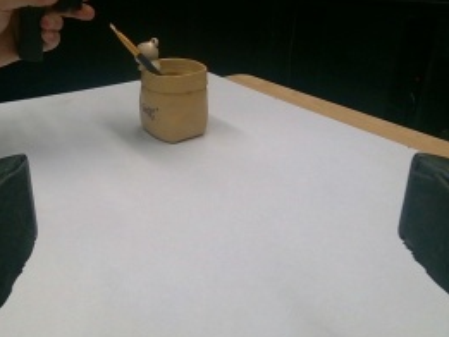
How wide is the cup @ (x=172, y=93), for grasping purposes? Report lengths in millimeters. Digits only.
75
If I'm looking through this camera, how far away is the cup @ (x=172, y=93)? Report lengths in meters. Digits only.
0.391
